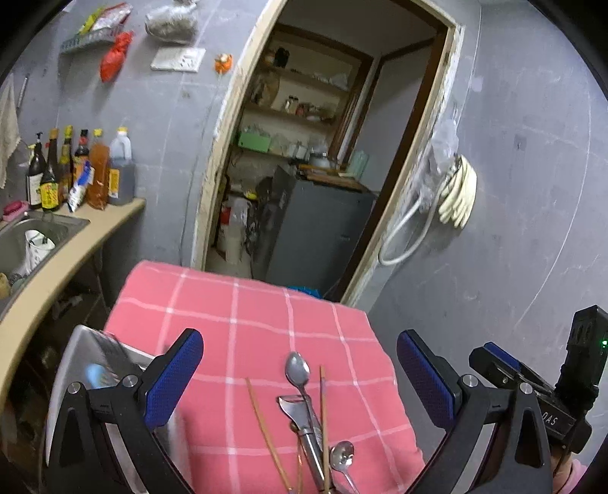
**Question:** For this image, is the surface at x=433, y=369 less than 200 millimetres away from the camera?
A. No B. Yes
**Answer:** B

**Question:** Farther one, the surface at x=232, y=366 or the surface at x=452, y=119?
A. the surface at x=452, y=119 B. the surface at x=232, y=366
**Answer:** A

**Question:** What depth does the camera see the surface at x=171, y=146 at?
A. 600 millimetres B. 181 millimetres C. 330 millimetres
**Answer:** A

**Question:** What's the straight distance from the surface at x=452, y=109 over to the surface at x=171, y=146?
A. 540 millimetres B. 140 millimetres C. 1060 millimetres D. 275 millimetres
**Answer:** C

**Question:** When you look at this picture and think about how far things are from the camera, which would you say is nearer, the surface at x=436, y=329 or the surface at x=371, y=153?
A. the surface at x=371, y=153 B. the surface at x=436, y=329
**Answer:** B

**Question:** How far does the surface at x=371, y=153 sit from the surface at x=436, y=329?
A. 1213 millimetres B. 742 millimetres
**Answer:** A

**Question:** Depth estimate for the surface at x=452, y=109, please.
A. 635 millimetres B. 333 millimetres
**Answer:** A

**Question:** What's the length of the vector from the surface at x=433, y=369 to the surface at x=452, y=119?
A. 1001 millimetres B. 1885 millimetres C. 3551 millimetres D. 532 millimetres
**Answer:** A

